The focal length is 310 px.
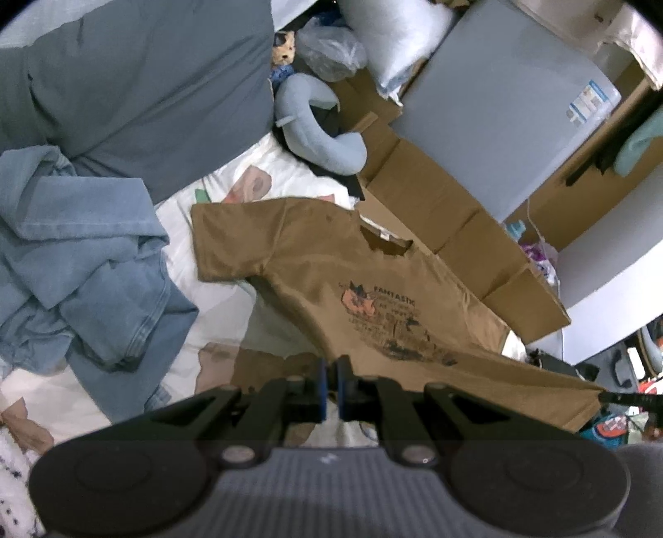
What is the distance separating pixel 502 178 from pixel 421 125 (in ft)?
0.892

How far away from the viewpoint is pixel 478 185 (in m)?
0.748

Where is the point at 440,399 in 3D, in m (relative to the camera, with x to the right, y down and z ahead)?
(0.034, 0.034, 0.082)

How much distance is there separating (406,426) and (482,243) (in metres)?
0.819

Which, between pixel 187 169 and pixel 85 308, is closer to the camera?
pixel 85 308

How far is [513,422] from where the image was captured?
64 mm

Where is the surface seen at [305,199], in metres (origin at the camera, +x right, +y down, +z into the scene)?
(-0.046, -0.191, 0.650)

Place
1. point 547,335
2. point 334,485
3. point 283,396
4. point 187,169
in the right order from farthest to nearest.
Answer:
point 547,335 > point 187,169 > point 283,396 > point 334,485

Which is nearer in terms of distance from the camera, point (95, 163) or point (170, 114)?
point (95, 163)

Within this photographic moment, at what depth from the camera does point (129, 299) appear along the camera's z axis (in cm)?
35.3

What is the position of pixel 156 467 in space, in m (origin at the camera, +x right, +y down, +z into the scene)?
(-0.036, 0.038, 0.049)

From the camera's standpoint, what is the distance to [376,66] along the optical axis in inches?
24.70

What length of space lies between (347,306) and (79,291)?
1.563 ft

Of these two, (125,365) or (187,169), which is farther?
(187,169)

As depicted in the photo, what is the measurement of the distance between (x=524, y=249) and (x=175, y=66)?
37.82 inches

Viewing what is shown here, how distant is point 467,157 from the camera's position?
2.383 feet

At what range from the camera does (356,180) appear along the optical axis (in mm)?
812

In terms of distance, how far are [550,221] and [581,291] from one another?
0.282m

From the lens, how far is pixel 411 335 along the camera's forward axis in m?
0.640

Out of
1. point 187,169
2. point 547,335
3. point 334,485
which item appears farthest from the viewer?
point 547,335

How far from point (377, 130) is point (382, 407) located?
864mm

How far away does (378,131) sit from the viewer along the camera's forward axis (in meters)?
0.789

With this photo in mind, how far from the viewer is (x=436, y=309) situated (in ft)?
2.364
